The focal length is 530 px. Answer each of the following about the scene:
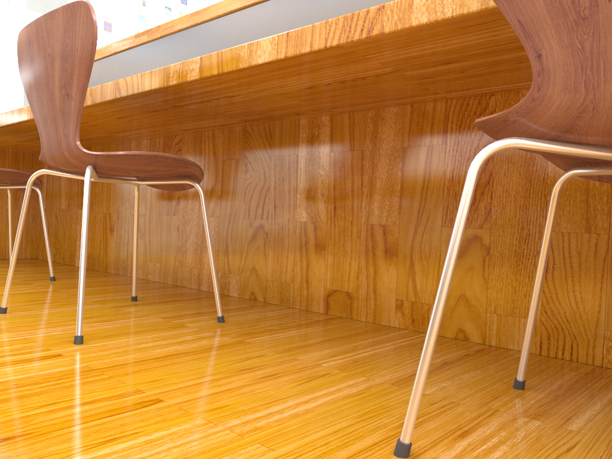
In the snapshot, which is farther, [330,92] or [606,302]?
[330,92]

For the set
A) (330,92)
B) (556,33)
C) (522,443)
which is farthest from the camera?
(330,92)

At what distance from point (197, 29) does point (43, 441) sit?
1697mm

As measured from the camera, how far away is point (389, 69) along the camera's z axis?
1.02 m

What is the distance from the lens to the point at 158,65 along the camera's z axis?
7.03 ft

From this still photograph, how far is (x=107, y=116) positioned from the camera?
1.64 m

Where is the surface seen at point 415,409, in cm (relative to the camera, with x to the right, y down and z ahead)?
(12, 20, 59)

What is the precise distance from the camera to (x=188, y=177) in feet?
4.38

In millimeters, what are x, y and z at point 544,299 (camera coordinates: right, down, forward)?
(494, 145, 1096)

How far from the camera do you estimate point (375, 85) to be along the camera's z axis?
3.76 feet

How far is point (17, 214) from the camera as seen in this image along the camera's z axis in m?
2.71

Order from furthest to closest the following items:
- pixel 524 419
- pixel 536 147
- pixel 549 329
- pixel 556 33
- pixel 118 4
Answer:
pixel 118 4 → pixel 549 329 → pixel 524 419 → pixel 536 147 → pixel 556 33

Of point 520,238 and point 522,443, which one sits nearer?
point 522,443

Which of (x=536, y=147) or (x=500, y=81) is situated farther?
(x=500, y=81)

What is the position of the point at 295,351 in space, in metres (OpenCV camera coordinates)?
(-0.02, 0.24, 1.05)

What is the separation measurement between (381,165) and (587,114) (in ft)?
2.81

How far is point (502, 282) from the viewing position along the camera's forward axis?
1.15 metres

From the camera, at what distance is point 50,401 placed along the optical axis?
0.72 metres

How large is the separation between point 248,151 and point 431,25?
0.99m

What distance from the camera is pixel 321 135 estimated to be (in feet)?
4.94

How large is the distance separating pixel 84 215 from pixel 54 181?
1.80 meters

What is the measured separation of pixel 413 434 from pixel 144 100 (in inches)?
43.1

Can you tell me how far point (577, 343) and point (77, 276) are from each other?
1802mm
